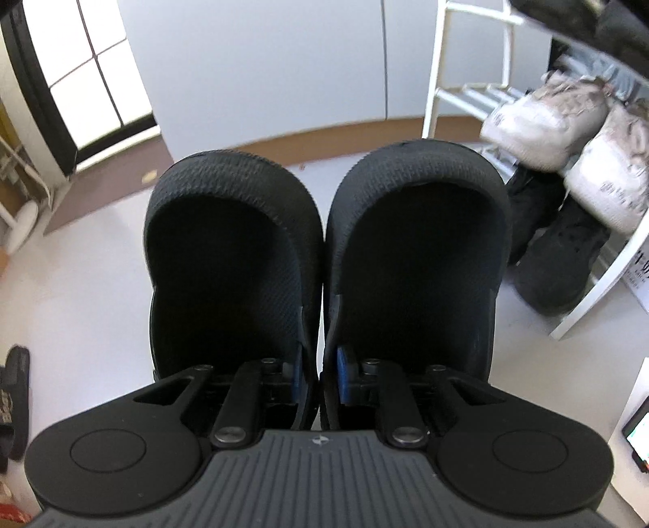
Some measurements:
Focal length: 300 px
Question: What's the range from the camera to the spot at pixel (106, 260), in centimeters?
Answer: It's roughly 57.1 centimeters from the lens.

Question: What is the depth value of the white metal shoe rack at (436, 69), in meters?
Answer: Depth: 0.403 meters.

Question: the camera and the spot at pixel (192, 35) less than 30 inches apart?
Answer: yes

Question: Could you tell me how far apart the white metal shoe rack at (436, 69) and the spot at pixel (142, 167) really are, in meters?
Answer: Close to 0.889 meters.

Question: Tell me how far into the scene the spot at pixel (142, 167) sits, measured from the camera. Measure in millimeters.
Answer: Roughly 822 millimeters.

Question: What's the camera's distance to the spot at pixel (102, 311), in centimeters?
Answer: The depth is 48.2 centimeters.

